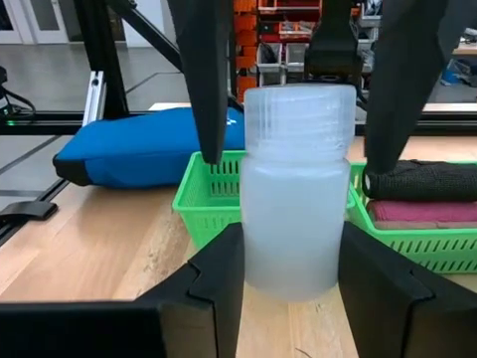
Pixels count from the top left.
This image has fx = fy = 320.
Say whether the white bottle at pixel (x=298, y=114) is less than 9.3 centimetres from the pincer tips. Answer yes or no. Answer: yes
